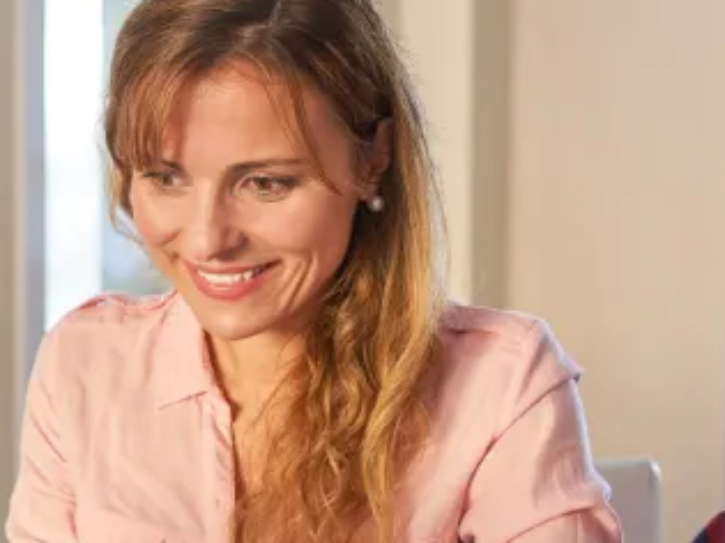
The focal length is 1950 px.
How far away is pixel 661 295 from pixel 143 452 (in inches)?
106

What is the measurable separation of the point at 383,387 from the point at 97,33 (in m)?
2.02

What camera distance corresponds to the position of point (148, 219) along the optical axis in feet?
5.41

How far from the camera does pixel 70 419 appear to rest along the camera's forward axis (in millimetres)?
1711

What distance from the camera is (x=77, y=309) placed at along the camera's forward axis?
180 cm

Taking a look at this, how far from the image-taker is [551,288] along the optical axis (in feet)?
14.5

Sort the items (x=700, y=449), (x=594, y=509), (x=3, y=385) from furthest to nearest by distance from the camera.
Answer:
(x=700, y=449) → (x=3, y=385) → (x=594, y=509)

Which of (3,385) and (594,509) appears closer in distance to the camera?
(594,509)

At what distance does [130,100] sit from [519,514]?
466mm

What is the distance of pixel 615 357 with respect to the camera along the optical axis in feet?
14.2

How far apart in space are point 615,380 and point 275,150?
9.24 feet

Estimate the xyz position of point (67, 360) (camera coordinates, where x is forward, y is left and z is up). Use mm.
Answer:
(1738, 264, -79)

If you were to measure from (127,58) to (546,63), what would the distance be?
285cm

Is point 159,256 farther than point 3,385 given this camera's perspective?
No

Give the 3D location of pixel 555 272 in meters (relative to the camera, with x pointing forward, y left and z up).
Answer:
(4.40, -0.43, 0.00)

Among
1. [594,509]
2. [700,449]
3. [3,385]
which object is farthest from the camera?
[700,449]

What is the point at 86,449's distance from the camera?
1700mm

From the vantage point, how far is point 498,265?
4.44 metres

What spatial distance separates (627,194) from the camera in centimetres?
428

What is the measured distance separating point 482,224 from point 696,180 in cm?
48

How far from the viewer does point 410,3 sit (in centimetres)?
439

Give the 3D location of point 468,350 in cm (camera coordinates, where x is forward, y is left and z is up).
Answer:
(166, -9, -7)

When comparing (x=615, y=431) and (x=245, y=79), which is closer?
(x=245, y=79)
